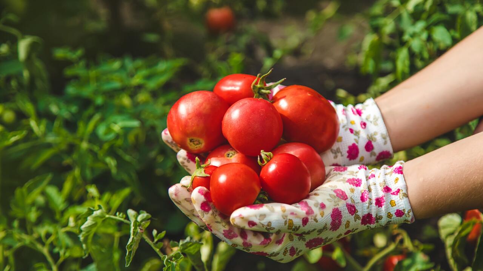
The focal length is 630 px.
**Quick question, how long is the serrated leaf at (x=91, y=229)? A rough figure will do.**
Probably 5 centimetres.

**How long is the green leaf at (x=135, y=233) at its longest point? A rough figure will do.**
I make the green leaf at (x=135, y=233) about 5 centimetres.

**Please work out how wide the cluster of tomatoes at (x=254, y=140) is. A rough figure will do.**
Best guess: 16 centimetres.

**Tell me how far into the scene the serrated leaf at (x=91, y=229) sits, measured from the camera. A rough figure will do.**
I'd say 61 centimetres.

